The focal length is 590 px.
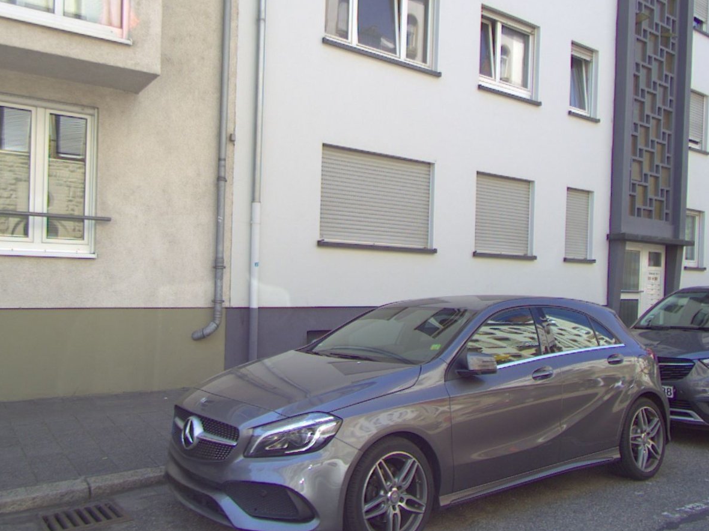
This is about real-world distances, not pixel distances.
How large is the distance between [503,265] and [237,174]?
18.7ft

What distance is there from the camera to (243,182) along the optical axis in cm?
774

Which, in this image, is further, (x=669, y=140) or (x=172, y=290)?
(x=669, y=140)

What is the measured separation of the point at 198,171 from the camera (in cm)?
733

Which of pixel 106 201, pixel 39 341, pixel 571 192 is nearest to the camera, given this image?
pixel 39 341

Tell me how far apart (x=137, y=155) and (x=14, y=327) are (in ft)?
7.77

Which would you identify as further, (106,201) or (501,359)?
(106,201)

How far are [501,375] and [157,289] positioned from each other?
14.8ft

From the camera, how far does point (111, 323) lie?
21.9 feet

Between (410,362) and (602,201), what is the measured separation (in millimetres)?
11094

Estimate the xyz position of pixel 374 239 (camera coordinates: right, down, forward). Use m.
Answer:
(0.28, -0.39, 9.34)

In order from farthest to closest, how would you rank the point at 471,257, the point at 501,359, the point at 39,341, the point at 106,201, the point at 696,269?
the point at 696,269 → the point at 471,257 → the point at 106,201 → the point at 39,341 → the point at 501,359

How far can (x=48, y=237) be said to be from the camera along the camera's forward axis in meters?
6.33

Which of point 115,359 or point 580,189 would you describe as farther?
point 580,189

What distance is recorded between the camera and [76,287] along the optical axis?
21.1 ft

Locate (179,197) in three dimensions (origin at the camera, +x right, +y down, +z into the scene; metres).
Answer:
(-2.19, -0.82, 7.18)

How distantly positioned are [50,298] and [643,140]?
1305 cm

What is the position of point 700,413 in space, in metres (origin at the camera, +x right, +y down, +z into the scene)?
(3.26, 1.36, 6.14)

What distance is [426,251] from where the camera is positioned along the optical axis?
1001 centimetres

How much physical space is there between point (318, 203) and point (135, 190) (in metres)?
2.76

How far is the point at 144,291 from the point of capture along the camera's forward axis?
22.6 feet

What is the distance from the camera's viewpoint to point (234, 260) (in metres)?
7.67

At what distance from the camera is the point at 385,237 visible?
949cm
